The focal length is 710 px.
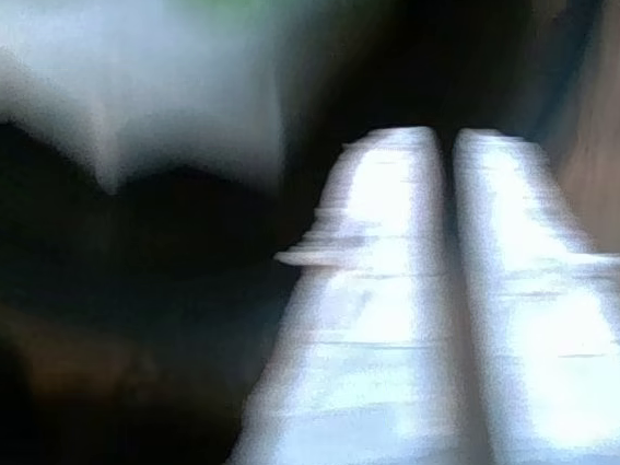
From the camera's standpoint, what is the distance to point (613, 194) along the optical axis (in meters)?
0.552

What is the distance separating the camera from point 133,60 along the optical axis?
0.477 feet

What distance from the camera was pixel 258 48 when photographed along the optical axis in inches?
6.00

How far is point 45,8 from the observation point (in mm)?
137

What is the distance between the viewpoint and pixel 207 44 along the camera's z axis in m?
0.148

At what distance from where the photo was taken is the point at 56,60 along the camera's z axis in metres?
0.141

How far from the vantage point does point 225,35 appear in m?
0.149

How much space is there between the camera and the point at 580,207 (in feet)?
1.827

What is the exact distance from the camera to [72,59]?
0.464 feet
